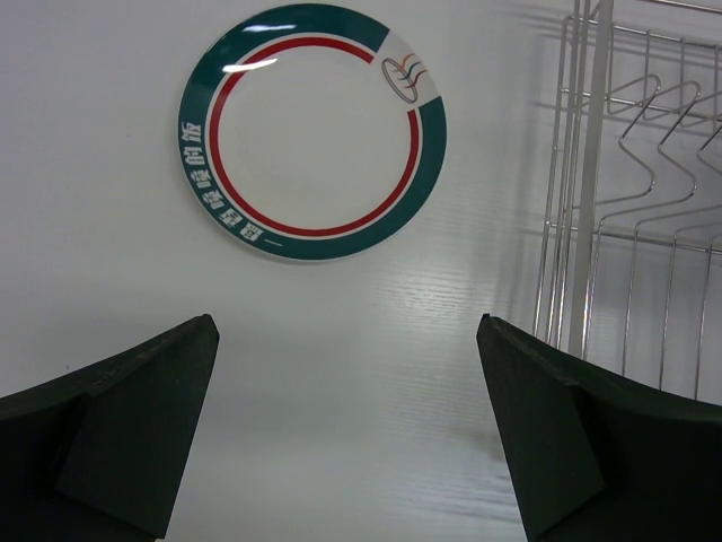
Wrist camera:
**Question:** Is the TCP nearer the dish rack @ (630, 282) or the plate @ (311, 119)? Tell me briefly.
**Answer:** the plate

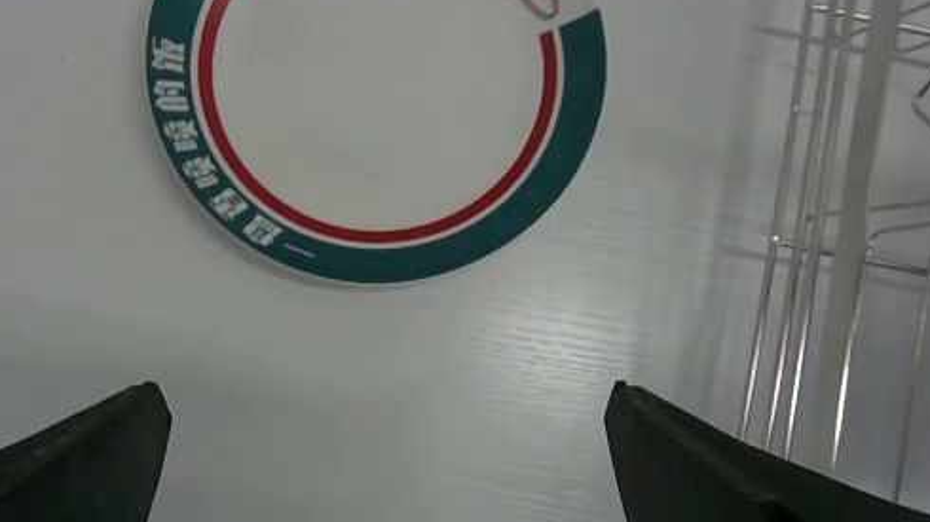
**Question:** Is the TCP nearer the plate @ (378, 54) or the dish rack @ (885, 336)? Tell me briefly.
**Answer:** the plate

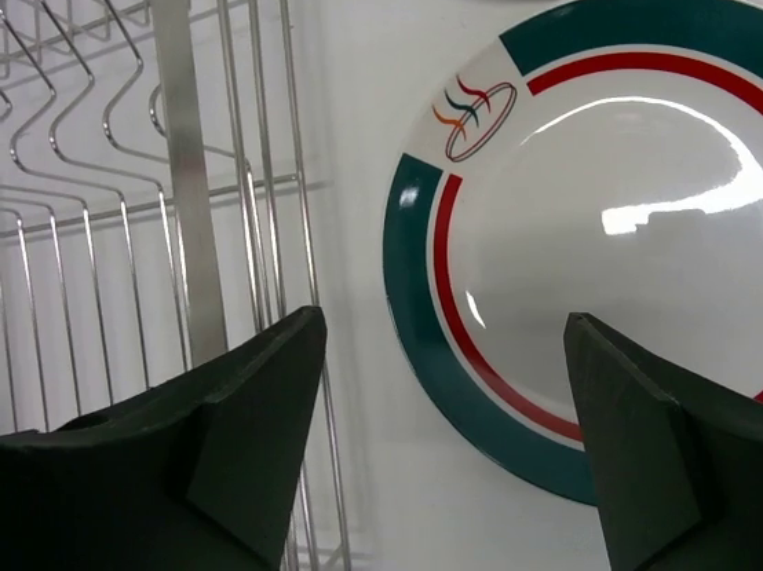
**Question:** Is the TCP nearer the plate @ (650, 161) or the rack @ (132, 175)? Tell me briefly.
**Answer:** the plate

